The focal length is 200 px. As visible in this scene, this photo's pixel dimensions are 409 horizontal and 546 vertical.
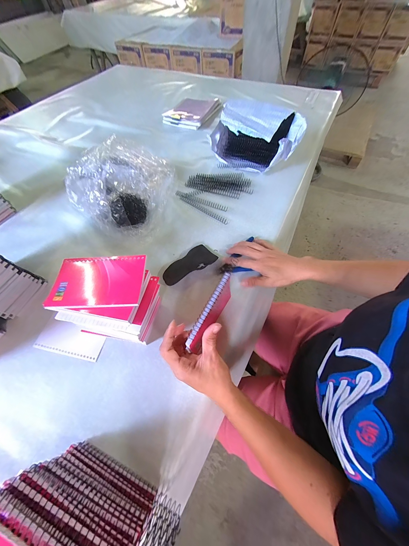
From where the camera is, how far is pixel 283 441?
268mm

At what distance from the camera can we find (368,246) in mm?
1396

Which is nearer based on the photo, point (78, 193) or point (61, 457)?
point (61, 457)

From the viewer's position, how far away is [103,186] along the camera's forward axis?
0.471m

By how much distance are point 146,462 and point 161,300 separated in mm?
243

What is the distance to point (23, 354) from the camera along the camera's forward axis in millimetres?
365

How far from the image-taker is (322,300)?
0.598 metres

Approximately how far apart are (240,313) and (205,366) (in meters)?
0.146

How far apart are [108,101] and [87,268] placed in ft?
3.436

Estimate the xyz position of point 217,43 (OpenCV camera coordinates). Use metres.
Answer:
(0.093, -1.687, 1.485)

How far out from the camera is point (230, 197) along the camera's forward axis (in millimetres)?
543

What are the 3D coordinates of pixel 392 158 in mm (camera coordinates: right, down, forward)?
(1689, -1022, 1812)

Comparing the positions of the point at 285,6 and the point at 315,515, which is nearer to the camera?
the point at 315,515

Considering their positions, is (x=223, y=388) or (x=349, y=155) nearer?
(x=223, y=388)

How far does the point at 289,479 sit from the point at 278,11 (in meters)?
1.706

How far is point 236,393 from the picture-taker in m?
0.284

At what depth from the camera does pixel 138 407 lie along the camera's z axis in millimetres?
313

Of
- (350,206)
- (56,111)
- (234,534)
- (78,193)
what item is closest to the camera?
(78,193)

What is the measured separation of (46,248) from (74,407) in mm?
364

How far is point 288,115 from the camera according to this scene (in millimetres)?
505

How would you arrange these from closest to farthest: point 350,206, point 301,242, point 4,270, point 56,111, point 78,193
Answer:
point 4,270 → point 78,193 → point 56,111 → point 301,242 → point 350,206

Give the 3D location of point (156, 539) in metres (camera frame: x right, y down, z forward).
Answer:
(-0.047, 0.261, 0.198)

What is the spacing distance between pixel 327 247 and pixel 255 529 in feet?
4.757
